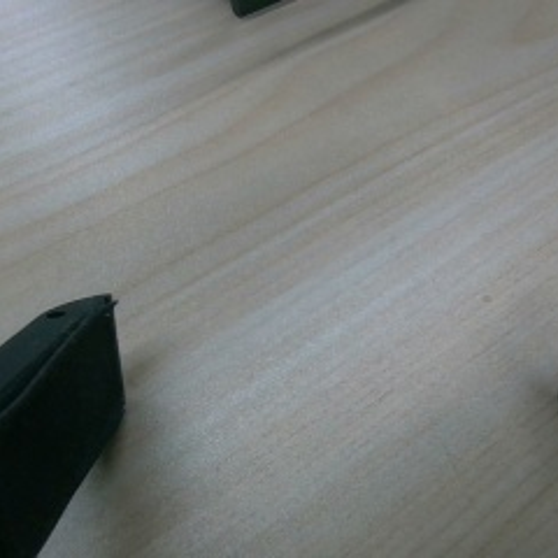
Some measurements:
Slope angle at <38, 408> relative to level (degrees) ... 85
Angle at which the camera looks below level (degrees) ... 62
